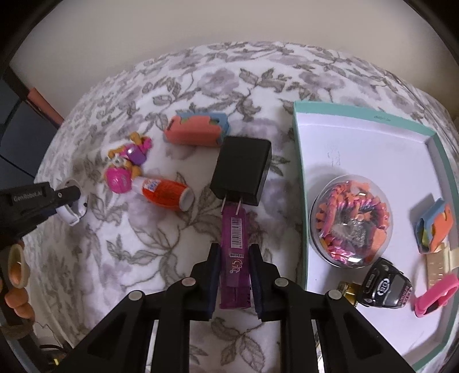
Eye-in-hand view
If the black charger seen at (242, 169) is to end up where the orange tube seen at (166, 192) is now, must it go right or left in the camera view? Left.
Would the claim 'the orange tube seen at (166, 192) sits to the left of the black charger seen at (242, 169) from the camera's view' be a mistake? No.
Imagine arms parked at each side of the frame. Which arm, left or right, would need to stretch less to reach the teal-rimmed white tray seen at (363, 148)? Right.
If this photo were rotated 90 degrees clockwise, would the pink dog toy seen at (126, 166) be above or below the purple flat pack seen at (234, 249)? Above.
